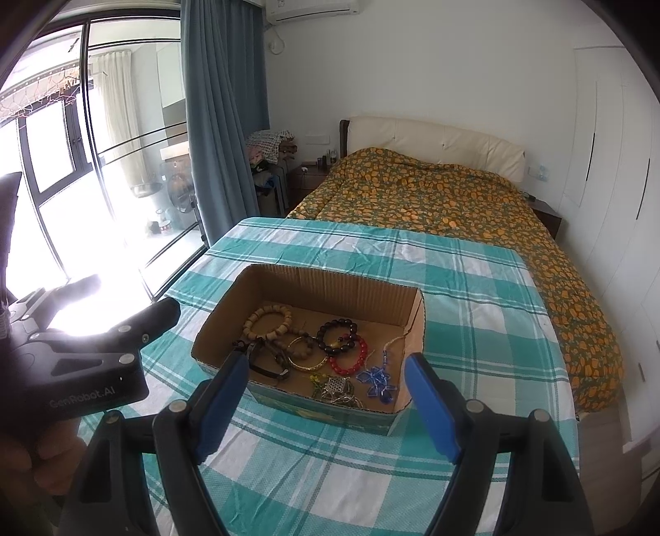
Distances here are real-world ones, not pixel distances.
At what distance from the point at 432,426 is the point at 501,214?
6.108 ft

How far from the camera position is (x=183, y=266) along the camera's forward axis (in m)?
1.85

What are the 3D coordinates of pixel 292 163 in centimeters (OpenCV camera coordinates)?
(-32.7, -121.2, 231.9)

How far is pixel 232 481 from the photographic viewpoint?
23.3 cm

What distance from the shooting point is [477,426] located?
2.61 inches

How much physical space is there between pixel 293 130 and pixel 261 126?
1.133 feet

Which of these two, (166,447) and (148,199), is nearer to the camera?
(166,447)

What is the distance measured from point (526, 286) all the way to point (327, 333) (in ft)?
1.61

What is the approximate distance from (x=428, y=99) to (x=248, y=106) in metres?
1.63

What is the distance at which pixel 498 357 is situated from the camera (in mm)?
345

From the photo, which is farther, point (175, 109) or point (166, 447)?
point (175, 109)

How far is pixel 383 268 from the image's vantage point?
545mm

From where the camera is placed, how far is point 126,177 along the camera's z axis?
2029mm

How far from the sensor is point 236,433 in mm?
287

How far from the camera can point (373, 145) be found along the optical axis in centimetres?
193.7

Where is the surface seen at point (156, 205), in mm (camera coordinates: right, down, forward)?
(-1907, -900, 2301)

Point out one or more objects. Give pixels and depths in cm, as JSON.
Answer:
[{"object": "cardboard box", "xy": [312, 284], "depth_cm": 41.4}, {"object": "jewelry", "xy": [306, 346], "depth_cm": 39.2}]

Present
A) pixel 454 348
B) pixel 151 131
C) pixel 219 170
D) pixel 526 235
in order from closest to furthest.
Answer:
pixel 454 348 < pixel 526 235 < pixel 219 170 < pixel 151 131
